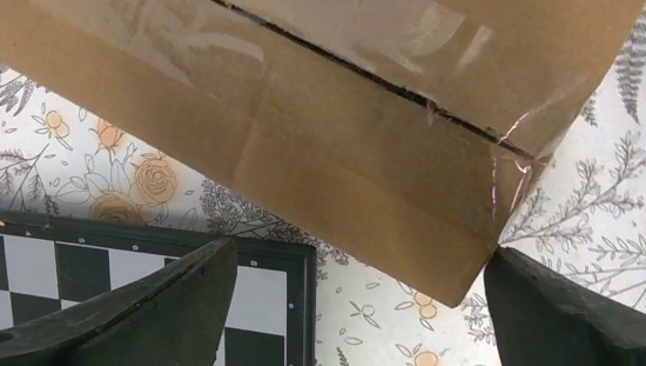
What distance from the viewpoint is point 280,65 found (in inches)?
5.20

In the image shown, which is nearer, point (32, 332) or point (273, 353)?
point (32, 332)

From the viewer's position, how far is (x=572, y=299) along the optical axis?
9.5 centimetres

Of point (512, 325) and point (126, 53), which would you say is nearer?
point (512, 325)

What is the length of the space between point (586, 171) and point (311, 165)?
15.6 cm

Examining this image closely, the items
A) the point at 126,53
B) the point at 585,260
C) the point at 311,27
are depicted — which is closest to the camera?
the point at 311,27

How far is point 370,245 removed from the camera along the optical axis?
0.454ft

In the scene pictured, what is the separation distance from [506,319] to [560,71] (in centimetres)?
6.1

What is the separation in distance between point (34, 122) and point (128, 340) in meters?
0.277

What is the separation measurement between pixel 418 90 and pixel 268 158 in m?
0.046

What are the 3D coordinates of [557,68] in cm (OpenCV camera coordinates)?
(5.3, -2.6, 11.1)

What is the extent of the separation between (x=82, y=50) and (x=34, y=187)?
20.9 centimetres

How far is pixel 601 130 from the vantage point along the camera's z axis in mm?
222

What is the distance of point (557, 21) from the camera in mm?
110

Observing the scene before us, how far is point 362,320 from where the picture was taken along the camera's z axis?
0.276 meters

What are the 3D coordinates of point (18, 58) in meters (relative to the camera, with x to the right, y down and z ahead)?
(-0.093, -0.038, 0.162)

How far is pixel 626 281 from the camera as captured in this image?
230mm

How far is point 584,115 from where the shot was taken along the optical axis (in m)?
0.224

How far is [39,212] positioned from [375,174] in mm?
276

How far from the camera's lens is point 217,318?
13.9cm

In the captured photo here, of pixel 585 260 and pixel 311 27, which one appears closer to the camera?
pixel 311 27

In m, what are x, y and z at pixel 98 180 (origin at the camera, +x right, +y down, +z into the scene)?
(-0.133, -0.001, 0.312)

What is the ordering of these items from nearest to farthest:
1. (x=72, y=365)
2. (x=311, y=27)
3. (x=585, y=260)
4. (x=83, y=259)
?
(x=72, y=365) → (x=311, y=27) → (x=585, y=260) → (x=83, y=259)
